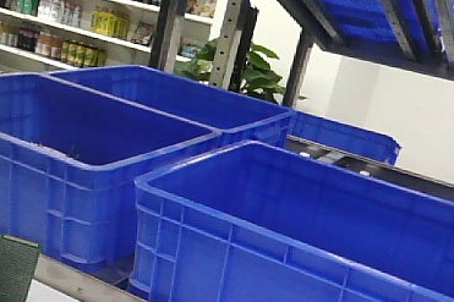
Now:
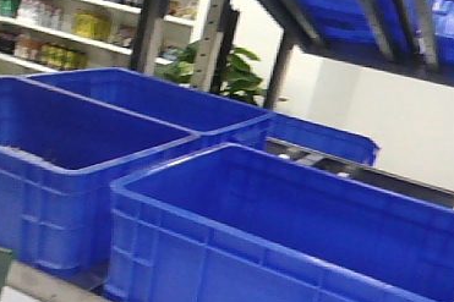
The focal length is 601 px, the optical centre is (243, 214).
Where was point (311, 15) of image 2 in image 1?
[330, 13]
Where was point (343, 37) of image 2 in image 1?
[362, 35]
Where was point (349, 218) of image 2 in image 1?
[372, 216]
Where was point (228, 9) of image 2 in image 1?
[247, 7]
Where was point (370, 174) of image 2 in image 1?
[392, 173]
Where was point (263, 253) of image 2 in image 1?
[287, 251]
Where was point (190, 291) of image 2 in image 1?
[214, 288]
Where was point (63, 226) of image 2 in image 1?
[88, 221]
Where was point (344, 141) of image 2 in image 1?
[364, 139]
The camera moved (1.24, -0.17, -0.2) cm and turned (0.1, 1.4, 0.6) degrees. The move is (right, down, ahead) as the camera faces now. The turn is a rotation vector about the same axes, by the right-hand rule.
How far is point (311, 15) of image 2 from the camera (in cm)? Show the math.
In image 1: (330, 13)
Lens distortion: small
With the camera's turn undone = (330, 13) rotated by (-0.1, -1.4, -0.6) degrees = (313, 14)
Shift in x = 313 - 311 = 2 px, too small to triangulate
Depth ≈ 224.1 cm
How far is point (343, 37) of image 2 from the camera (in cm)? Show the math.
In image 1: (362, 35)
Lens distortion: small
With the camera's turn undone = (362, 35) rotated by (-0.1, -1.4, -0.6) degrees = (345, 36)
Shift in x = 345 - 343 = 2 px, too small to triangulate
Depth ≈ 243.8 cm
